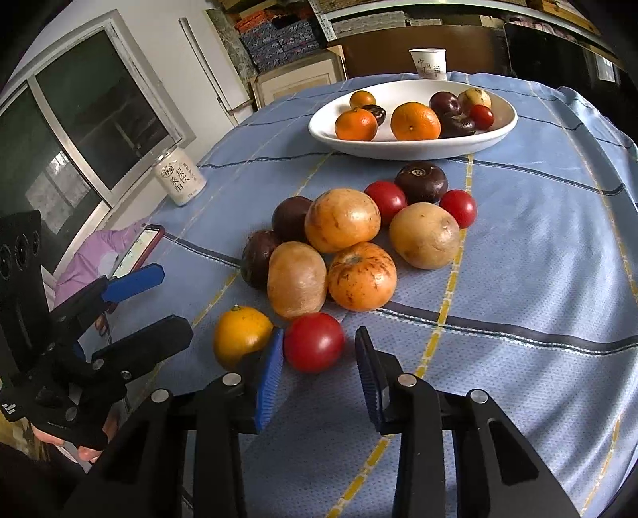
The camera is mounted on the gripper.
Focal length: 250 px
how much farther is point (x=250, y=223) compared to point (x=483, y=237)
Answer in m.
0.098
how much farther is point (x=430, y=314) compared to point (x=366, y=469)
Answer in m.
0.041
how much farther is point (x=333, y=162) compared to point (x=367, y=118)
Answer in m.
0.036
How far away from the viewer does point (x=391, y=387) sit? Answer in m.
0.076
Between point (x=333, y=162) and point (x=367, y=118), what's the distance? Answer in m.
0.062
